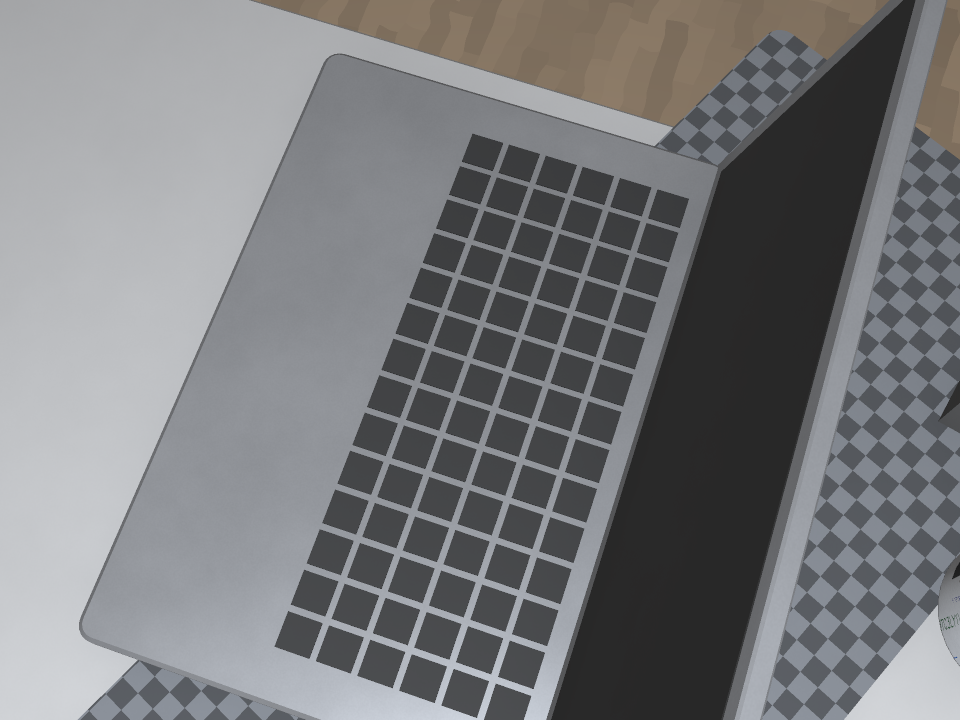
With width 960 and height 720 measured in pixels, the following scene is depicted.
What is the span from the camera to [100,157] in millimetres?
646

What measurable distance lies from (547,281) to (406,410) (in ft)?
0.300

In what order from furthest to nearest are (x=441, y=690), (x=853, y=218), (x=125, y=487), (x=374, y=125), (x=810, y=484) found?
1. (x=374, y=125)
2. (x=125, y=487)
3. (x=441, y=690)
4. (x=853, y=218)
5. (x=810, y=484)

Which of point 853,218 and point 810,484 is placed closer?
point 810,484

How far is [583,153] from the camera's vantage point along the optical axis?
0.631 meters

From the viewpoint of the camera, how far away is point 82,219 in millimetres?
635

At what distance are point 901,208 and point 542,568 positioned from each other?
10.08 inches

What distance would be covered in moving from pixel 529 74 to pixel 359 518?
3.091 ft

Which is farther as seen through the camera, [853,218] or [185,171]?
[185,171]

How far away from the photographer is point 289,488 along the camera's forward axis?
57.5 cm

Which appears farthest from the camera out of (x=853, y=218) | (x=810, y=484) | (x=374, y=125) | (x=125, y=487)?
(x=374, y=125)

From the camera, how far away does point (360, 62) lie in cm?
64.8

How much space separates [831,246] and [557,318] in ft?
0.606

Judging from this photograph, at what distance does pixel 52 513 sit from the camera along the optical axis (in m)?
0.586

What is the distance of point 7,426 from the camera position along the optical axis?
600 mm

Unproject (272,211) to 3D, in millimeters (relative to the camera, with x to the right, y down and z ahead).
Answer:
(-100, -72, 621)

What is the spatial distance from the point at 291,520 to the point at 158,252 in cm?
15.6

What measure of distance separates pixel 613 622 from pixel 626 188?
22.2 cm

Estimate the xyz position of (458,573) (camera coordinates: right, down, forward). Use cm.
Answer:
(-0.9, 9.4, 56.3)

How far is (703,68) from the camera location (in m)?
1.424

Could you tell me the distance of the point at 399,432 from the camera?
58.4 centimetres

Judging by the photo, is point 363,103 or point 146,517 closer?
point 146,517

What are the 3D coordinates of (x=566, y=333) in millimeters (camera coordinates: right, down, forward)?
(40, -12, 600)
